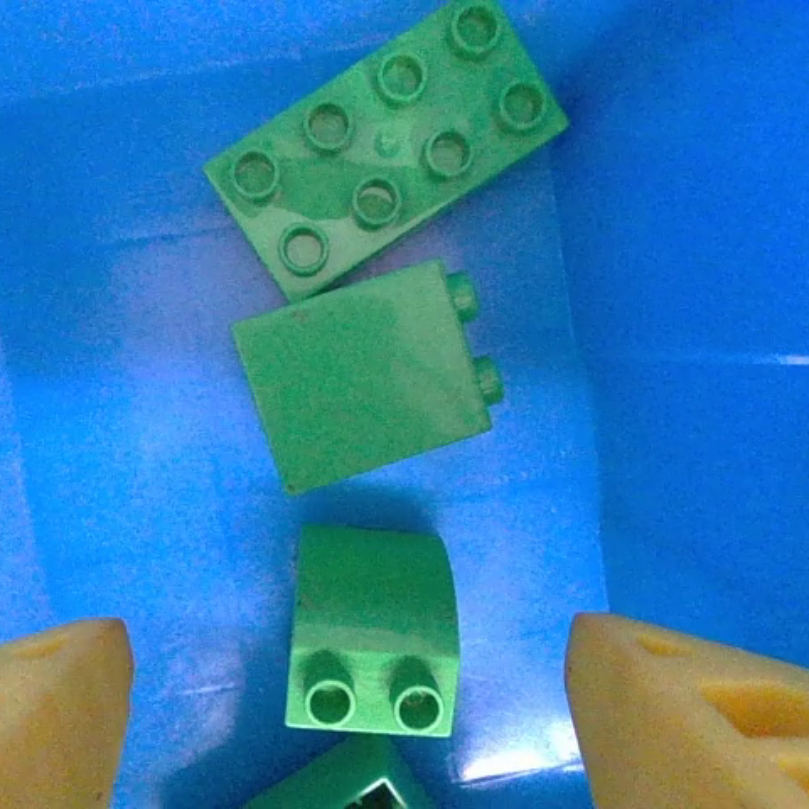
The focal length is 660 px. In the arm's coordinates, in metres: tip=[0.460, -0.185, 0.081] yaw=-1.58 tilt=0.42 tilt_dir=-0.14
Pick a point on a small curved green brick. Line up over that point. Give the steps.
Small curved green brick: pixel (371, 590)
Going straight down, the gripper lands at: (335, 577)
Error right in the picture ~ 0.007 m
Error up in the picture ~ -0.002 m
Picture right, in the arm's axes = (cos(yaw), sin(yaw)) = (cos(-1.58), sin(-1.58)) = (-0.009, -1.000)
Picture up, in the arm's axes = (-sin(yaw), cos(yaw)) = (1.000, -0.009)
Move = error right * picture right + error up * picture up = 0.007 * (-0.009, -1.000) + (-0.002) * (1.000, -0.009) = (-0.002, -0.007) m
Target = tip + move = (0.460, -0.185) + (-0.002, -0.007) = (0.458, -0.192) m
Distance to move = sqrt((-0.002)**2 + (-0.007)**2) = 0.007 m
Lined up before the move (within 0.02 m)? 0.007 < 0.02, so yes
